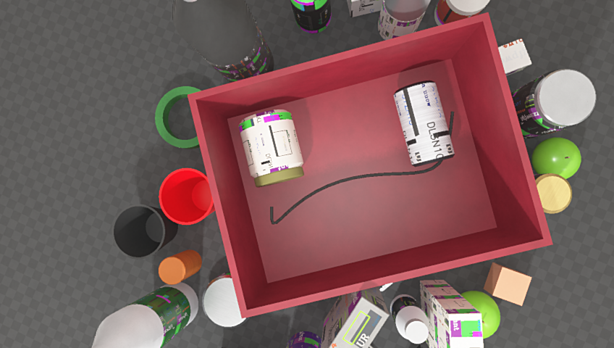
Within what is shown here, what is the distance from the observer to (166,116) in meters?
0.770

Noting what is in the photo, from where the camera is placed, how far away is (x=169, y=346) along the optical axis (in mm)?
764

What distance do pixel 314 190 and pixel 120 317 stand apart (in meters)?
0.341

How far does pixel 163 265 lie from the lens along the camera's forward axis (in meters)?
0.684

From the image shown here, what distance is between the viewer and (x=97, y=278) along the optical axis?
0.777 meters

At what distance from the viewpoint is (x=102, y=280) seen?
0.776 metres

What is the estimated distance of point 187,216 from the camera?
70.1 centimetres

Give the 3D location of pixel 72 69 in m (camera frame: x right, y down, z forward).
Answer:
(-0.408, -0.182, 0.792)

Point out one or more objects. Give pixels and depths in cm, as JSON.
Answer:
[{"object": "bottle", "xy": [410, 318], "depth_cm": 63.3}, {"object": "cylinder", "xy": [179, 267], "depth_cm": 68.2}, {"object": "cup", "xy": [142, 230], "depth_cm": 75.8}, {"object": "box", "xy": [355, 320], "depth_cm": 55.6}]

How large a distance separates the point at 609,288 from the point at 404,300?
12.83 inches

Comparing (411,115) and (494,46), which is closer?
(494,46)

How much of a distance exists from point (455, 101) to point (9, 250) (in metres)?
0.799

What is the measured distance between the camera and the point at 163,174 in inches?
30.46

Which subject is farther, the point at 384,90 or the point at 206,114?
the point at 384,90

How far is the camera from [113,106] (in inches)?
30.87

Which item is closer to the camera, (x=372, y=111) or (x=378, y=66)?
(x=378, y=66)

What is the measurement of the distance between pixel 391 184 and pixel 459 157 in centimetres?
11.7

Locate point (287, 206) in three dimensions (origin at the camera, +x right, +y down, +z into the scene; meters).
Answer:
(-0.033, 0.055, 0.753)
